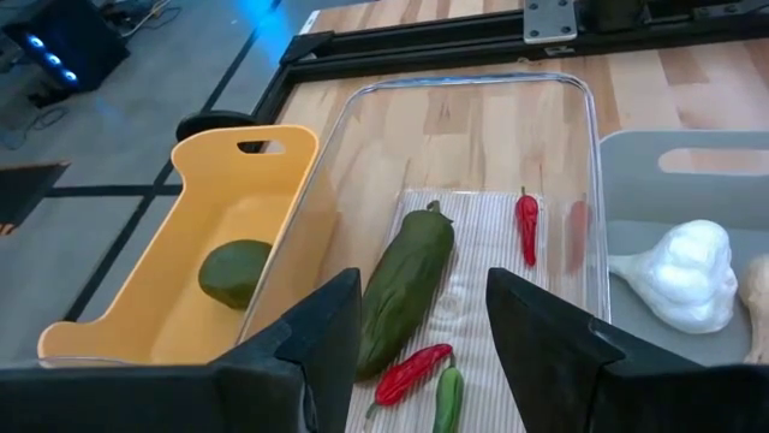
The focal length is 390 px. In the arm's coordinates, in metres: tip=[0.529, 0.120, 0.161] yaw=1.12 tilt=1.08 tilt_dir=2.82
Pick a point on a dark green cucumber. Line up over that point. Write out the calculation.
Dark green cucumber: pixel (409, 289)
Spot straight below the gripper: (470, 426)
Gap right in the image ≈ -0.027 m
Gap up in the image ≈ 0.075 m
Image right, in the arm's axes = (cos(yaw), sin(yaw)) = (cos(1.12), sin(1.12)) = (0.436, 0.900)
Image up, in the arm's axes = (-sin(yaw), cos(yaw)) = (-0.900, 0.436)
Move = gap right × image right + gap up × image up = -0.027 × (0.436, 0.900) + 0.075 × (-0.900, 0.436) = (-0.079, 0.008) m
Goal = tip + move = (0.529, 0.120) + (-0.079, 0.008) = (0.450, 0.128) m
Length of the move = √((-0.079)² + 0.008²) = 0.079 m
Lined up to begin with (within 0.02 m)? 0.079 ≥ 0.02, so no
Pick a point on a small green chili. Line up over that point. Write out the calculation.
Small green chili: pixel (447, 397)
Spot straight below the gripper: (470, 426)
Gap right in the image ≈ -0.011 m
Gap up in the image ≈ 0.013 m
Image right, in the arm's axes = (cos(yaw), sin(yaw)) = (cos(1.12), sin(1.12)) = (0.436, 0.900)
Image up, in the arm's axes = (-sin(yaw), cos(yaw)) = (-0.900, 0.436)
Move = gap right × image right + gap up × image up = -0.011 × (0.436, 0.900) + 0.013 × (-0.900, 0.436) = (-0.016, -0.004) m
Goal = tip + move = (0.529, 0.120) + (-0.016, -0.004) = (0.513, 0.116) m
Length of the move = √((-0.016)² + (-0.004)²) = 0.016 m
Lined up to begin with (within 0.02 m)? 0.016 < 0.02, so yes
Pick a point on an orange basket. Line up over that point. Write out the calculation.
Orange basket: pixel (206, 156)
Spot straight below the gripper: (470, 426)
Gap right in the image ≈ -0.195 m
Gap up in the image ≈ 0.206 m
Image right, in the arm's axes = (cos(yaw), sin(yaw)) = (cos(1.12), sin(1.12)) = (0.436, 0.900)
Image up, in the arm's axes = (-sin(yaw), cos(yaw)) = (-0.900, 0.436)
Move = gap right × image right + gap up × image up = -0.195 × (0.436, 0.900) + 0.206 × (-0.900, 0.436) = (-0.270, -0.086) m
Goal = tip + move = (0.529, 0.120) + (-0.270, -0.086) = (0.259, 0.034) m
Length of the move = √((-0.270)² + (-0.086)²) = 0.283 m
Lined up to begin with (within 0.02 m)? 0.283 ≥ 0.02, so no
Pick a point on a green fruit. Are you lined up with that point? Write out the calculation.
Green fruit: pixel (234, 271)
Spot straight below the gripper: (470, 426)
Gap right in the image ≈ -0.153 m
Gap up in the image ≈ 0.099 m
Image right, in the arm's axes = (cos(yaw), sin(yaw)) = (cos(1.12), sin(1.12)) = (0.436, 0.900)
Image up, in the arm's axes = (-sin(yaw), cos(yaw)) = (-0.900, 0.436)
Move = gap right × image right + gap up × image up = -0.153 × (0.436, 0.900) + 0.099 × (-0.900, 0.436) = (-0.156, -0.095) m
Goal = tip + move = (0.529, 0.120) + (-0.156, -0.095) = (0.373, 0.025) m
Length of the move = √((-0.156)² + (-0.095)²) = 0.183 m
Lined up (within 0.02 m)? 0.183 ≥ 0.02, so no
